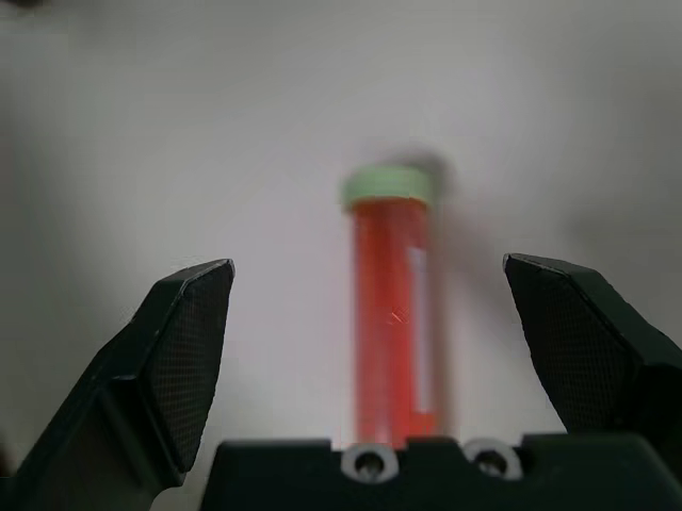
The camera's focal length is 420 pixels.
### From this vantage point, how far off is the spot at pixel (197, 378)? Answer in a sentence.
The distance between the lens and the spot at pixel (197, 378) is 3.1in.

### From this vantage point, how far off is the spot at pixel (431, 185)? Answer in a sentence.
The distance between the lens and the spot at pixel (431, 185) is 6.5in.

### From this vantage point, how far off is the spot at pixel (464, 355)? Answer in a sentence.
The distance between the lens and the spot at pixel (464, 355) is 5.9in.

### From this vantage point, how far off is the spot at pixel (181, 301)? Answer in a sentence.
The distance between the lens and the spot at pixel (181, 301) is 2.9in.

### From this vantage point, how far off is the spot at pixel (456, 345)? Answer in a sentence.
The distance between the lens and the spot at pixel (456, 345) is 5.9in.

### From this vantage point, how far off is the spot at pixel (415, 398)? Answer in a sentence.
The distance between the lens and the spot at pixel (415, 398) is 5.6in.

